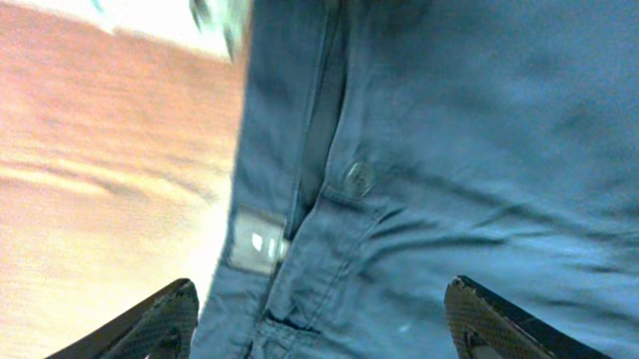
- what's the forward distance to the garment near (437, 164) from the fingertips along the gripper's pointing direction
A) 4.5 inches
B) 8.4 inches
C) 2.4 inches
- A)
- How far are you from the grey sewn-in label? Measure from the fingertips.
A) 2.4 inches
B) 10.0 inches
C) 4.9 inches
- C)
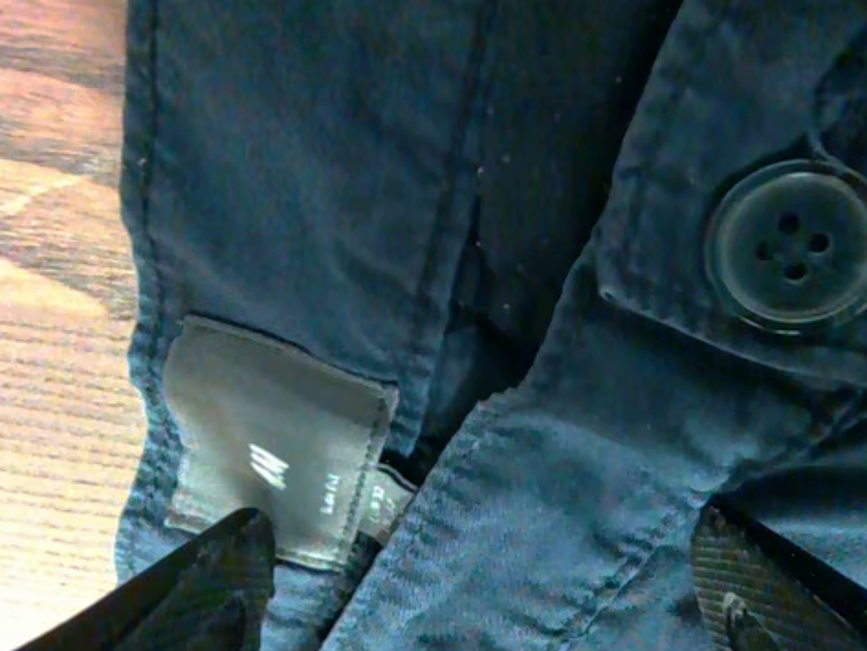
- How far are you from the garment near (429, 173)? Measure from the fingertips.
A) 2.3 inches
B) 3.9 inches
- A)
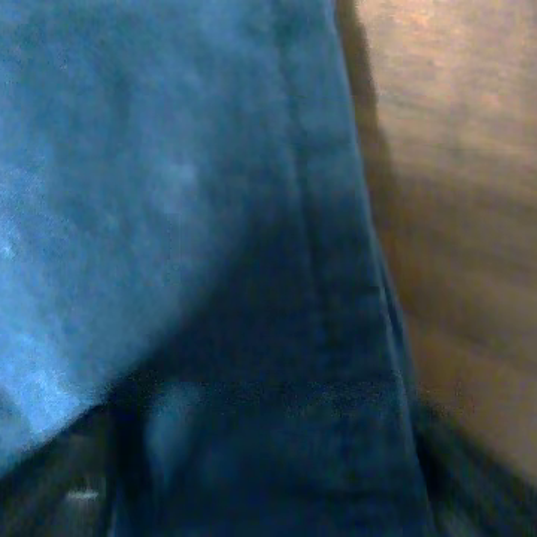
- How far are you from the garment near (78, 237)? Measure from the fingertips.
A) 3.5 inches
B) 2.2 inches
- B)
